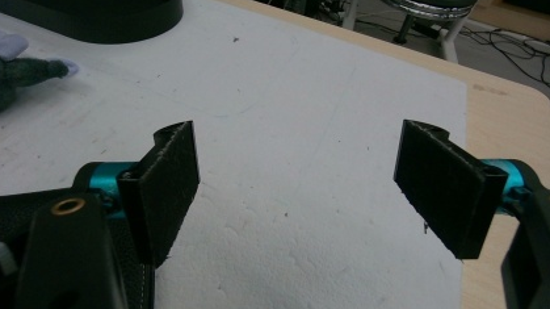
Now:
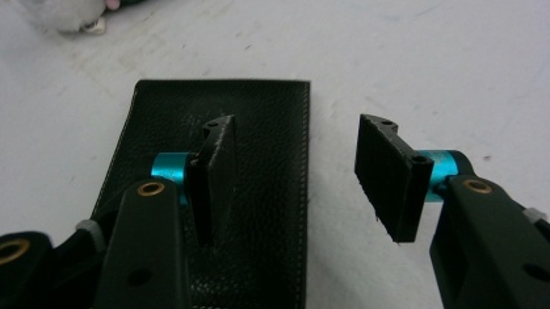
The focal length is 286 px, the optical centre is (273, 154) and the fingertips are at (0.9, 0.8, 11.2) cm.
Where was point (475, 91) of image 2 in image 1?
[279, 166]
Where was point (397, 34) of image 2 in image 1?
[226, 129]
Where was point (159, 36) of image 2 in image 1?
[11, 149]
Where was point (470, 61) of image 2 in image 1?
[276, 144]
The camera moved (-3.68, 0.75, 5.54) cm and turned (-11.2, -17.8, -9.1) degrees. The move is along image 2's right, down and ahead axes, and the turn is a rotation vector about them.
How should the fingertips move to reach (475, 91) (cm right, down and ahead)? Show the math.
Match in image 1: (279, 166)
Lens distortion: small
Corrected for the turn = (279, 166) rotated by (11.2, 17.8, 9.1) degrees = (374, 117)
Shift in x = 374 − 475 = -101 px
Pixels from centre = 374 − 273 = 101 px
Depth = (focal length × move right − pixels from centre × move ahead) ÷ shift = (286 × (-3.68) − 101 × 5.54) ÷ (-101) = (-1052.48 − 559.54) ÷ (-101) = -1612.02 ÷ (-101) = 16.0 cm
Right of the camera ≈ 11.5 cm
Down from the camera ≈ -3.6 cm
From the fingertips = (right, down, depth) − fingertips = (11.5, -3.6, 16.0) − (0.9, 0.8, 11.2) = (10.6, -4.4, 4.8) cm
If I closed now, would that point be between the fingertips? no
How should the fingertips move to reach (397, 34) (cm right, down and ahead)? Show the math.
Match in image 1: (226, 129)
Lens distortion: small
Corrected for the turn = (226, 129) rotated by (11.2, 17.8, 9.1) degrees = (325, 70)
Shift in x = 325 − 397 = -72 px
Pixels from centre = 325 − 273 = 52 px
Depth = (focal length × move right − pixels from centre × move ahead) ÷ shift = (286 × (-3.68) − 52 × 5.54) ÷ (-72) = (-1052.48 − 288.08) ÷ (-72) = -1340.56 ÷ (-72) = 18.6 cm
Right of the camera = (x − centre x) × depth ÷ focal length = (397 − 273) × 18.6 ÷ 286 = 8.1 cm
Down from the camera = (y − centre y) × depth ÷ focal length = (34 − 154) × 18.6 ÷ 286 = -7.8 cm
From the fingertips = (right, down, depth) − fingertips = (8.1, -7.8, 18.6) − (0.9, 0.8, 11.2) = (7.2, -8.6, 7.4) cm
If I closed now, would that point be between the fingertips? no
